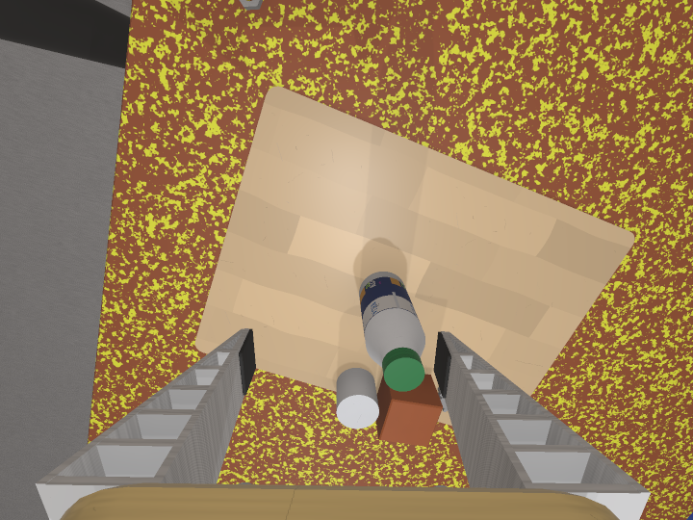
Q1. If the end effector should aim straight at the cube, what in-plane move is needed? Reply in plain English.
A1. You'd go 6.4 cm right and 20.8 cm down.

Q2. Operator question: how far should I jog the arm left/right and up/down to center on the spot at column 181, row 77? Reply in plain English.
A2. Approximately 14.5 cm left and 11.3 cm up.

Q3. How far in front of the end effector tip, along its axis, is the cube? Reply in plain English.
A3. About 18.9 cm along the axis.

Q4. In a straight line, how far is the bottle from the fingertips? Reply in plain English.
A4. My estimate: 16.1 cm.

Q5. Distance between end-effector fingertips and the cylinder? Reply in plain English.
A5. I'd put it at 27.8 cm.

